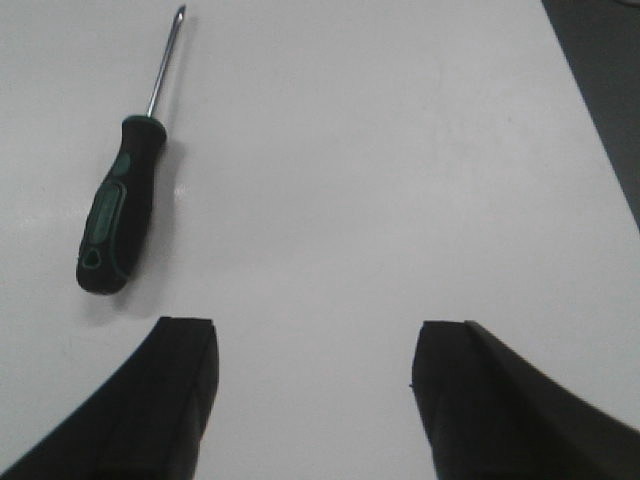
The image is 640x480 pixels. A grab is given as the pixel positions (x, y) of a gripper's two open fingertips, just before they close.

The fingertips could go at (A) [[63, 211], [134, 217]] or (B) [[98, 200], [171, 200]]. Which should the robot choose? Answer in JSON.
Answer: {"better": "B", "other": "finger_hits_object"}

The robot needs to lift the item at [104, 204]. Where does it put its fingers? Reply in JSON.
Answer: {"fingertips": [[84, 215], [179, 210]]}

